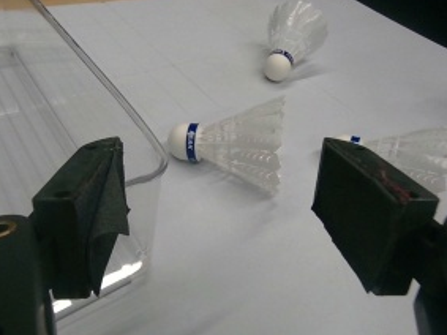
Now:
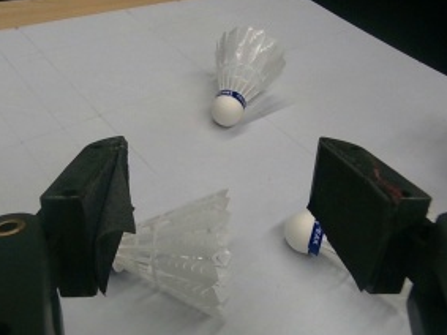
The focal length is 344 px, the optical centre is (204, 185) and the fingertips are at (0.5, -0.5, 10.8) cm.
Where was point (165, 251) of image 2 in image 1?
[237, 146]
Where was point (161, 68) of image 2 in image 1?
[221, 38]
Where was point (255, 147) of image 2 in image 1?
[299, 98]
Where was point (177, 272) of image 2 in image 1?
[248, 161]
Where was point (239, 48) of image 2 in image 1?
[290, 17]
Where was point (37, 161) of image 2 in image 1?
[128, 91]
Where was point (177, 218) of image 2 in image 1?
[246, 121]
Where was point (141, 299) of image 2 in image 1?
[213, 182]
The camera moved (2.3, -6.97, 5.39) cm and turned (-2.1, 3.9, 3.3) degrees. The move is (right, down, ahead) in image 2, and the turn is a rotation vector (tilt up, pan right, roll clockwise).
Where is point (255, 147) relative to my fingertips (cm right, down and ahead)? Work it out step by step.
In image 1: (299, 98)
Lens distortion: small
Corrected for the turn = (299, 98) rotated by (2.1, -3.9, -3.3) degrees = (270, 81)
Shift in y = 81 − 147 = -66 px
Pixels from centre = 81 − 185 = -104 px
Depth = (focal length × move down − pixels from centre × move ahead) ÷ shift = (344 × (-6.97) − (-104) × 5.39) ÷ (-66) = (-2397.68 − (-560.56)) ÷ (-66) = -1837.12 ÷ (-66) = 27.8 cm
Right of the camera = (x − centre x) × depth ÷ focal length = (255 − 204) × 27.8 ÷ 344 = 4.1 cm
Down from the camera = (y − centre y) × depth ÷ focal length = (147 − 185) × 27.8 ÷ 344 = -3.1 cm
From the fingertips = (right, down, depth) − fingertips = (4.1, -3.1, 27.8) − (0.5, -0.5, 10.8) = (3.6, -2.6, 17.0) cm
Between the fingers? no
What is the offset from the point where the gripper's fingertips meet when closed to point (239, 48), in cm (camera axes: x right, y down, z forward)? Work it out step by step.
In image 1: (290, 17)
Lens distortion: small
Corrected for the turn = (290, 17) rotated by (2.1, -3.9, -3.3) degrees = (257, -1)
Shift in y = -1 − 48 = -49 px
Pixels from centre = -1 − 185 = -186 px
Depth = (focal length × move down − pixels from centre × move ahead) ÷ shift = (344 × (-6.97) − (-186) × 5.39) ÷ (-49) = (-2397.68 − (-1002.54)) ÷ (-49) = -1395.14 ÷ (-49) = 28.5 cm
Right of the camera = (x − centre x) × depth ÷ focal length = (239 − 204) × 28.5 ÷ 344 = 2.9 cm
Down from the camera = (y − centre y) × depth ÷ focal length = (48 − 185) × 28.5 ÷ 344 = -11.4 cm
From the fingertips = (right, down, depth) − fingertips = (2.9, -11.4, 28.5) − (0.5, -0.5, 10.8) = (2.4, -10.9, 17.7) cm
Between the fingers? no
